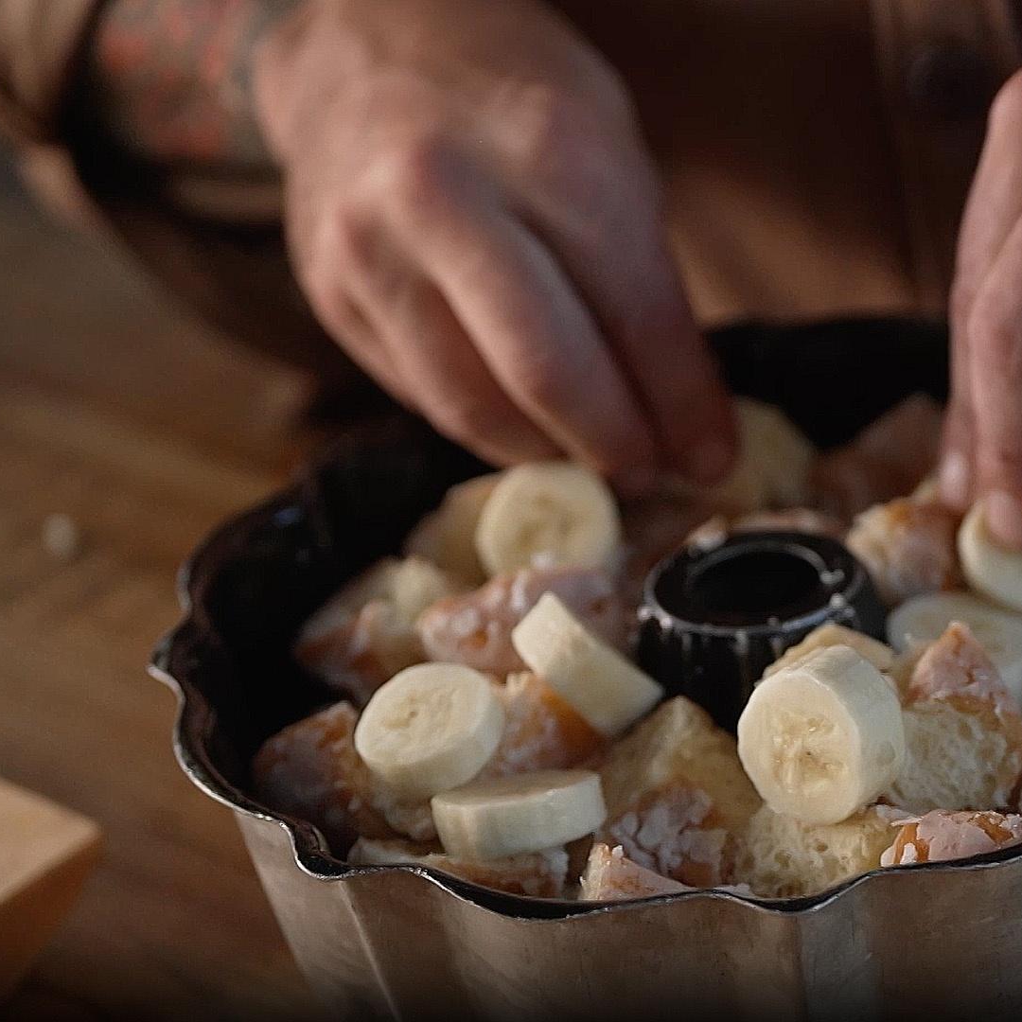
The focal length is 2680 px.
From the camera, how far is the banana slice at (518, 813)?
Around 0.54 metres
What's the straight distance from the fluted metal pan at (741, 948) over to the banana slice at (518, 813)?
Around 0.06 metres
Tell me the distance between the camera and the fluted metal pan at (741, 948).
Around 0.50 metres
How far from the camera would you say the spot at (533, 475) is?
Around 0.68 metres
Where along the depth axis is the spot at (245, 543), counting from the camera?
Around 0.66 metres
